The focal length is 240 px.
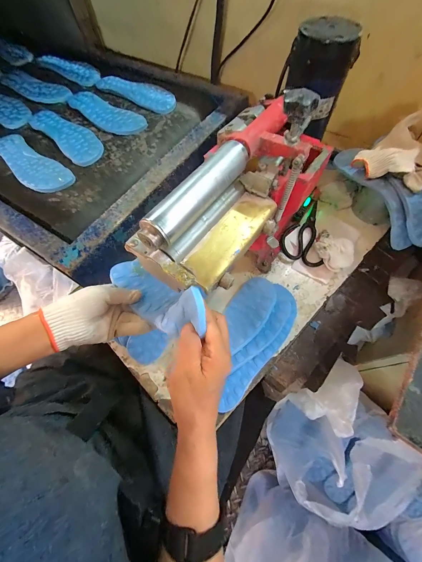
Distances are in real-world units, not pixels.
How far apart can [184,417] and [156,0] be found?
1.02 m

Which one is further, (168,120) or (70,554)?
(168,120)

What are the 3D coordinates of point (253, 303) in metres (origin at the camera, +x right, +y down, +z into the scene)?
(0.078, 0.041, 0.442)

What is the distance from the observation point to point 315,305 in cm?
47.1

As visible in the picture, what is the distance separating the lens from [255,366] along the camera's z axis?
41.6 centimetres

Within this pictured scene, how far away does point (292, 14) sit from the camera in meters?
0.49

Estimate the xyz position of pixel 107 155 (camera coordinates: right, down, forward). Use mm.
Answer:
(-226, -275, 526)

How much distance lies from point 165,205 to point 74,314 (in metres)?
0.19

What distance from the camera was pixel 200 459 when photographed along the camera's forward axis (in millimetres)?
229

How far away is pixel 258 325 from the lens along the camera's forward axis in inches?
16.55

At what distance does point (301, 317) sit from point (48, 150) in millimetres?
684

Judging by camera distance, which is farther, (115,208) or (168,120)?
(168,120)

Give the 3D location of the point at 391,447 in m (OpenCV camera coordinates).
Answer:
(0.415, 0.385, 0.552)

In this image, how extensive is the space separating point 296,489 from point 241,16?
1034 millimetres

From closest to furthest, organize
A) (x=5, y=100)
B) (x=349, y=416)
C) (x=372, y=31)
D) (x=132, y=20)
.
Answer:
(x=372, y=31) → (x=349, y=416) → (x=5, y=100) → (x=132, y=20)

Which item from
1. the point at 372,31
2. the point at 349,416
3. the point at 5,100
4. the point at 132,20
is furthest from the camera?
the point at 132,20

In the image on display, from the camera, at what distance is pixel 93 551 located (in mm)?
183

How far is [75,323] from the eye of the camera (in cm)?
31.2

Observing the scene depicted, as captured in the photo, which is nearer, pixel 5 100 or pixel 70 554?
pixel 70 554

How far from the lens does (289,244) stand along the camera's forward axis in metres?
0.52

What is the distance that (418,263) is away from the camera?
606 mm

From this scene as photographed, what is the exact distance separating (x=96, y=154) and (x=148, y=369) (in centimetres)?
46.9

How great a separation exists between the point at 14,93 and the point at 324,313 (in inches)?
37.58
